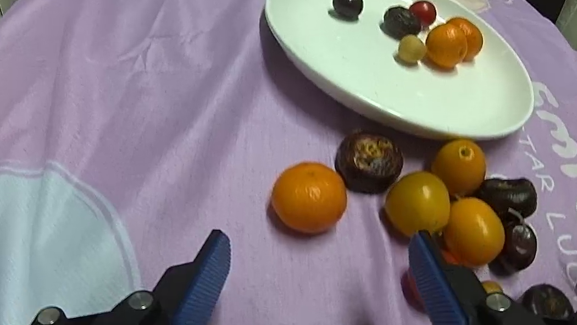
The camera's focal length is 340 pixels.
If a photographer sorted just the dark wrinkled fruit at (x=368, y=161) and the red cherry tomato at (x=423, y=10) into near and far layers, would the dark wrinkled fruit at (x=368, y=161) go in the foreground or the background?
The foreground

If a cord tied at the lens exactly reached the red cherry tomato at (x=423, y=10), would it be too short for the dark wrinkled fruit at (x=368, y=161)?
No

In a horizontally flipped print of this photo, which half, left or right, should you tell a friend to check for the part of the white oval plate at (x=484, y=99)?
Left

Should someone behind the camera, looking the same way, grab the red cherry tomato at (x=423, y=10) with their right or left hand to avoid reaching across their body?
Right

